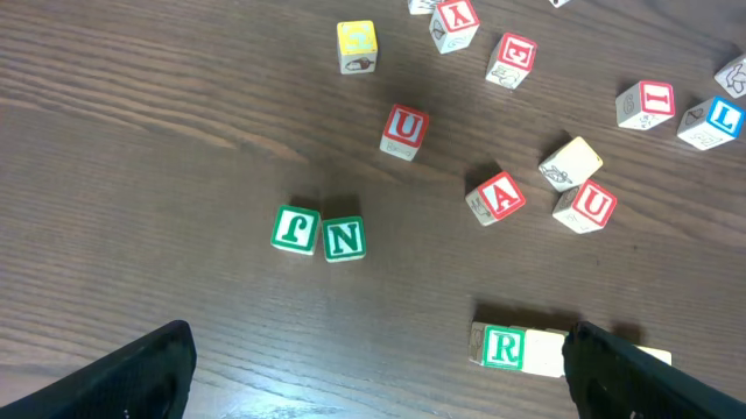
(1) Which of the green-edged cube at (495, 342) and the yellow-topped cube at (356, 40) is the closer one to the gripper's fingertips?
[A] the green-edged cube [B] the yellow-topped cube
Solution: [A] the green-edged cube
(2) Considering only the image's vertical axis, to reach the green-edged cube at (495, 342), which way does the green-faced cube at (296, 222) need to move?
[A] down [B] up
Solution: [A] down
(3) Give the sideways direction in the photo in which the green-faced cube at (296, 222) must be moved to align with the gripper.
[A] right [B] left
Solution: [A] right
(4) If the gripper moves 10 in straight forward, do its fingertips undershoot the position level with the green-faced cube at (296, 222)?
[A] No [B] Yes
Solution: [A] No
